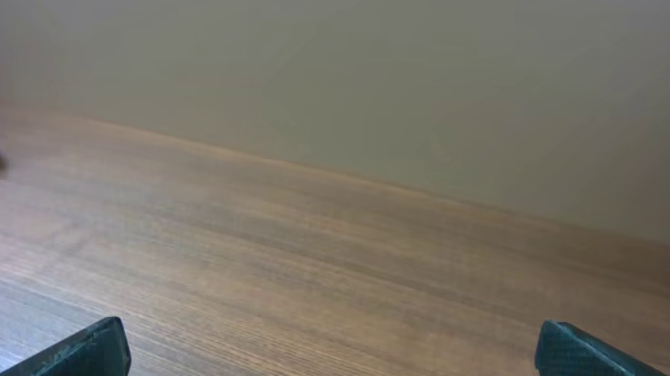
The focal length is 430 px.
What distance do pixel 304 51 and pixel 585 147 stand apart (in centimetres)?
38.9

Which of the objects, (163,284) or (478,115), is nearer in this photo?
(163,284)

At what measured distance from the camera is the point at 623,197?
53.8cm

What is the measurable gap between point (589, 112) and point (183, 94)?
1.918ft

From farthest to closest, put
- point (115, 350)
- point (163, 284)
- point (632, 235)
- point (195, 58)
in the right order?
point (195, 58), point (632, 235), point (163, 284), point (115, 350)

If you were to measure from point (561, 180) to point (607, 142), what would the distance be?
2.78 inches

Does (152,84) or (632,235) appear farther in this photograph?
(152,84)

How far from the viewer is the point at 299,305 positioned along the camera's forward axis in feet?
1.25

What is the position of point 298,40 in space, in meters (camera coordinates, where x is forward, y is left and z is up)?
(0.592, 0.051, 0.206)

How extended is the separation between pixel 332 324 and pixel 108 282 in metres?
0.20

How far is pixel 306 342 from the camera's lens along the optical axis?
0.34m

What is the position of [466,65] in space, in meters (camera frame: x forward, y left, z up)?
(0.534, -0.166, 0.156)

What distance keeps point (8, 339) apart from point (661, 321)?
564 millimetres

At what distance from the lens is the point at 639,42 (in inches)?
18.33

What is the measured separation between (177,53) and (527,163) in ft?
1.77

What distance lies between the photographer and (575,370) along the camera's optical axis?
8.1 cm

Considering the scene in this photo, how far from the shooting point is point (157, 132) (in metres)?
0.74

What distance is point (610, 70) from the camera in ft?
1.59

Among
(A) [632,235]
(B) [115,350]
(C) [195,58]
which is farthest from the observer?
(C) [195,58]

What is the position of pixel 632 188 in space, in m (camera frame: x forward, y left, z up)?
(0.530, -0.377, -0.001)

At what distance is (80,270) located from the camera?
0.40 meters

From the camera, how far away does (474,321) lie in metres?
0.38
